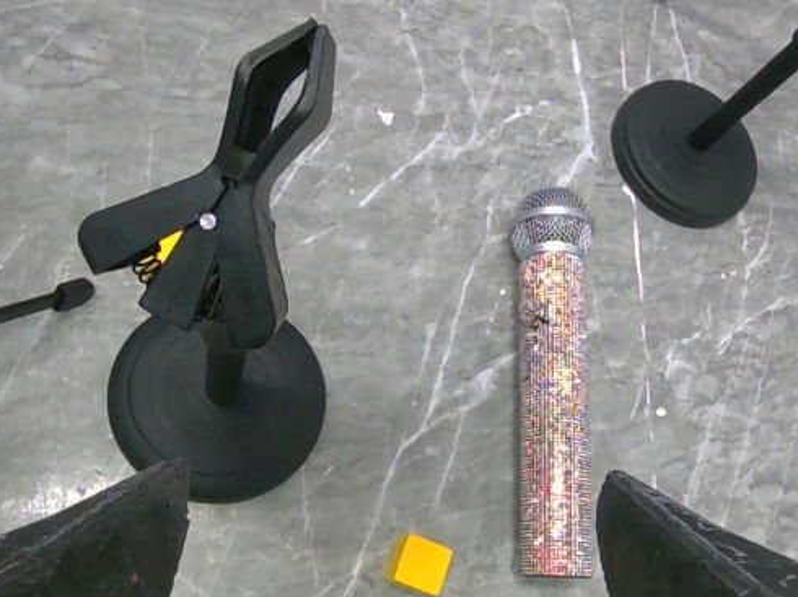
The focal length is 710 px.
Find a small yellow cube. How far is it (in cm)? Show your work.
Location: (419, 562)
Edges: (391, 554), (446, 573)
Span in the image = √((446 − 391)² + (573 − 554)²) = 58 px
Real span ≈ 3.0 cm
Distance = focal length × real span / span in the image = 710 × 3.0 / 58 = 36.7 cm
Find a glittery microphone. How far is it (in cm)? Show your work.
Location: (552, 226)
Edges: (551, 189), (553, 576)
Span in the image = √((553 − 551)² + (576 − 189)²) = 387 px
Real span ≈ 22.0 cm
Distance = focal length × real span / span in the image = 710 × 22.0 / 387 = 40.4 cm
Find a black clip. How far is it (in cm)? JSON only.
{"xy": [189, 231], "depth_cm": 16.9}
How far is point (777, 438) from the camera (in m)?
0.472
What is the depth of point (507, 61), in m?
0.493
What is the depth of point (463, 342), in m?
0.424
